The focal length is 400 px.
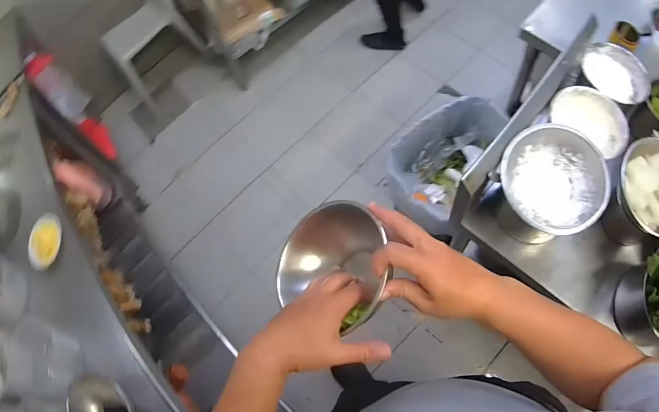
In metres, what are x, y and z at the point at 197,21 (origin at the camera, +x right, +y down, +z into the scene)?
(-0.681, -0.883, 1.730)

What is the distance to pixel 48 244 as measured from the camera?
0.695 m

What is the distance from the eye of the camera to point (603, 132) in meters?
0.592

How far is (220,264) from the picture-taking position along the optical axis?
5.358ft

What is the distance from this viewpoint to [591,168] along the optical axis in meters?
0.522

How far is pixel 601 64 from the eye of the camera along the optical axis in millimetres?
617

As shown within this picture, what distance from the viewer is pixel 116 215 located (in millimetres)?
1454

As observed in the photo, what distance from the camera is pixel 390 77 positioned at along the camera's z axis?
185.9 centimetres

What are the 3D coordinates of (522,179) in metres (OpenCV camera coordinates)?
(0.304, -0.036, 0.572)

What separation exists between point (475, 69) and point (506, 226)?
1.256m

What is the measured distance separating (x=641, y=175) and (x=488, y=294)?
39.0cm

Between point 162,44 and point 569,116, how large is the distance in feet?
6.944

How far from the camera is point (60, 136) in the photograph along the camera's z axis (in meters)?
1.127

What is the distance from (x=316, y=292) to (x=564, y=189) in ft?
1.383

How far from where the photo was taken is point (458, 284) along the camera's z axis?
15.30 inches

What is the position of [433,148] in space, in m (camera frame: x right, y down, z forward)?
(0.336, -0.182, 1.235)
